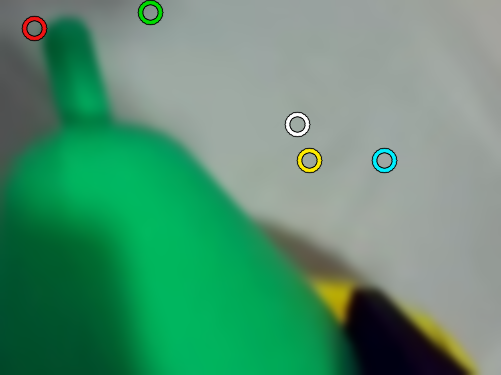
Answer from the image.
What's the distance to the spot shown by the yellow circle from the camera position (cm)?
40.6 cm
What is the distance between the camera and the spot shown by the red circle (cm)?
34.0 cm
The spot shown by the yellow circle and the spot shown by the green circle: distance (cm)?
11.5 cm
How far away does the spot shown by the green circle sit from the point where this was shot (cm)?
36.4 cm
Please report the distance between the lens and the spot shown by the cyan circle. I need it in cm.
42.8 cm
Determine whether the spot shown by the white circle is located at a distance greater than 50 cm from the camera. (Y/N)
N
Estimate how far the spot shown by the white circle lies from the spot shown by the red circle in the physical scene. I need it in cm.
14.6 cm
